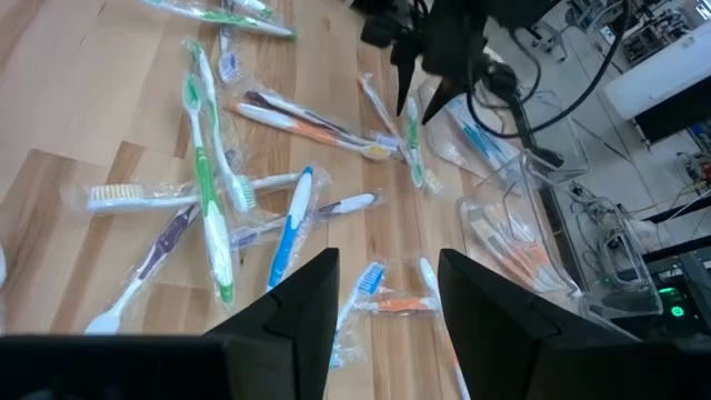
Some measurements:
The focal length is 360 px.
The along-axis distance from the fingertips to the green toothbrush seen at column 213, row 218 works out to 0.134 m.
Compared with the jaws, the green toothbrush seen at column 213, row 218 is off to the left.
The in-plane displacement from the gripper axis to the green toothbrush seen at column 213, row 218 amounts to 0.109 m left and 0.043 m down.
